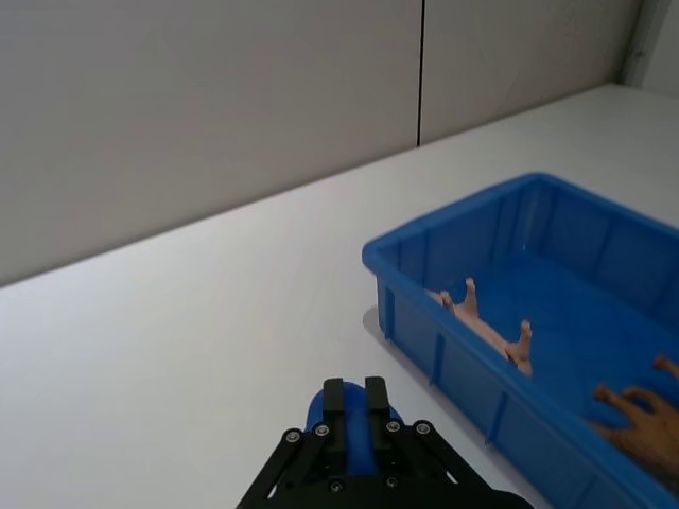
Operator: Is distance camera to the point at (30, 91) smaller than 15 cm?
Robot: No
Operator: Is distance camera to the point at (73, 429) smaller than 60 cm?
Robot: Yes
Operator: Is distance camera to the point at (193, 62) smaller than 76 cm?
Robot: Yes
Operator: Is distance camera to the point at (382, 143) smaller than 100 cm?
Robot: Yes
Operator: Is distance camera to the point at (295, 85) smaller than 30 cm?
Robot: No
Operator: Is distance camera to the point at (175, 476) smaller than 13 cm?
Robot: No
